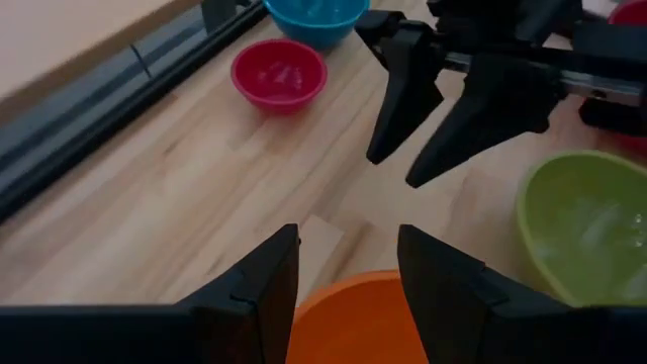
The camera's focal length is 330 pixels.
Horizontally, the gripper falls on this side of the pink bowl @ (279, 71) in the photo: right
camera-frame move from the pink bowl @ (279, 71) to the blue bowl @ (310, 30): 4.3 centimetres to the right, 5.2 centimetres up and 0.7 centimetres back
